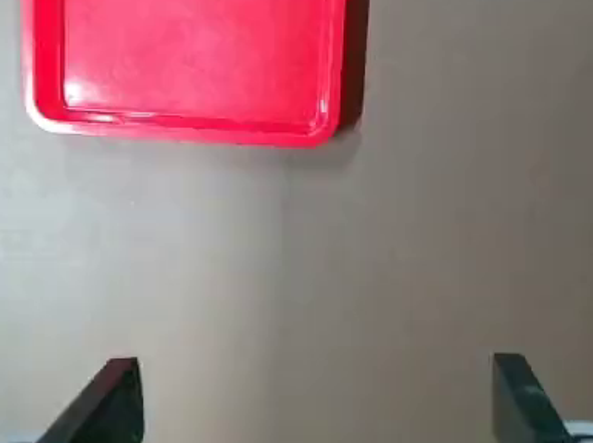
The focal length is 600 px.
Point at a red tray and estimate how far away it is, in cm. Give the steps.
Position in the image: (188, 8)
Edges: (22, 0), (365, 17)
Size in the image = √((365 - 22)² + (17 - 0)²) = 343 px
Physical size ≈ 35.3 cm
Distance from the camera = focal length · physical size / size in the image = 600 · 35.3 / 343 = 61.7 cm
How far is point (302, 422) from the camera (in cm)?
68.7
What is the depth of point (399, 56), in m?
0.63
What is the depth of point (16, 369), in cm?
68.9
